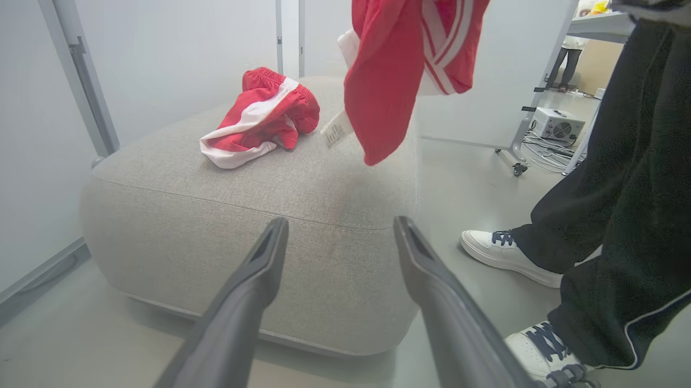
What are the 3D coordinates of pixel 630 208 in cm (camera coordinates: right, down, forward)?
(40.9, 3.1, 35.4)

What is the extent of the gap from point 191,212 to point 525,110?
1.329 metres

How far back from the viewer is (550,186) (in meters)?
1.121

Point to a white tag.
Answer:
[336, 130]

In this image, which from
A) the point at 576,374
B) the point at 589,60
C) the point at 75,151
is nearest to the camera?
the point at 576,374

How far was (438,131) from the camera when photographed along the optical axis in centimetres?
128.1

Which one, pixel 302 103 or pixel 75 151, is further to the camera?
pixel 75 151

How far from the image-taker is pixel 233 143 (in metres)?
0.346

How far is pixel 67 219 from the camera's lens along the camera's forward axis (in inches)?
21.96

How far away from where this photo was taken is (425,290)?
2.75 inches

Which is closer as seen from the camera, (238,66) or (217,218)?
(217,218)

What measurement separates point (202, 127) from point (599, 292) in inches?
28.24

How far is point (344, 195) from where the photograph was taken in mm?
335

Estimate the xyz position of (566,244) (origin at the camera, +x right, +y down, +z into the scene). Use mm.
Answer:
(485, 127, 556)

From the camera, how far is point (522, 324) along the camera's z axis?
556 mm

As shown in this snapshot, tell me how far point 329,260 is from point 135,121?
0.711 meters

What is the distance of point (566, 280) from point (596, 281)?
0.209 ft

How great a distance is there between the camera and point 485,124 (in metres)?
1.209
